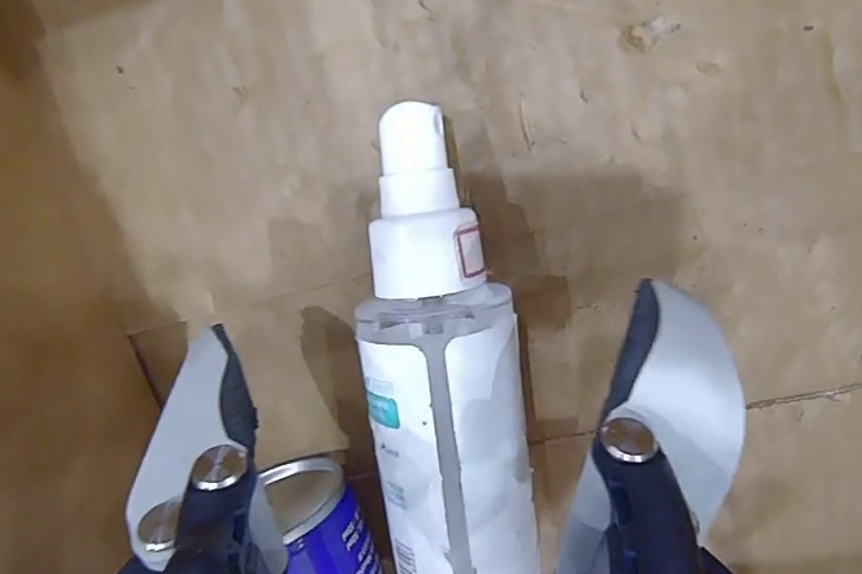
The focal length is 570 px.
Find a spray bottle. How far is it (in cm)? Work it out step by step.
Pixel: (439, 359)
Edge pixels: (367, 396), (519, 375)
Size in pixels = √((519 - 367)² + (396 - 375)²) = 153 px
True size ≈ 3.6 cm
Depth = focal length · true size / size in pixels = 570 · 3.6 / 153 = 13.4 cm
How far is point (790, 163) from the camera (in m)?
0.141
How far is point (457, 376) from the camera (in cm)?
12.8
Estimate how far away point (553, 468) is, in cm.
17.9
